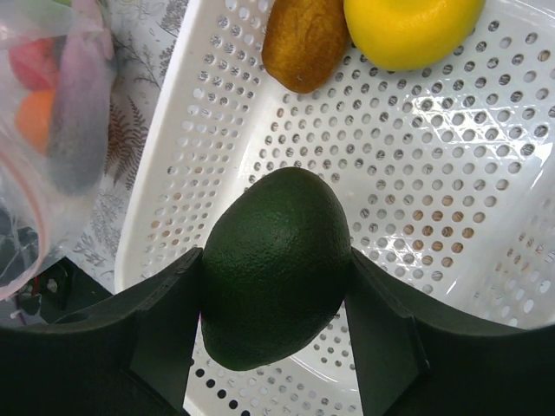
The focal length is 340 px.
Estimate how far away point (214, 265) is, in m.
0.120
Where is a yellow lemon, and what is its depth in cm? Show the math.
Position in the image: (403, 35)
Edges: (350, 35), (468, 35)
Size in the image = 468 - 350 = 118 px
Real size ~ 6.2 cm
Distance = focal length * real size / size in the image = 340 * 6.2 / 118 = 17.9 cm
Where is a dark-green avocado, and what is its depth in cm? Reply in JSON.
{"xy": [276, 257], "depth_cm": 11.1}
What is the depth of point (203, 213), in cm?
30.2
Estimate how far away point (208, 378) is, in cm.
26.5
